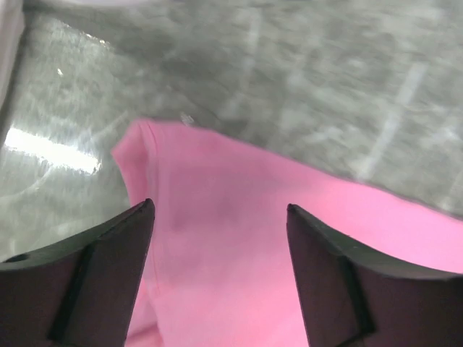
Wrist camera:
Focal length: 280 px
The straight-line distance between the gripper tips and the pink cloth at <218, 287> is 10.4cm.
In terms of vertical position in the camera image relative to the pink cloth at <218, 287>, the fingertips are further up.
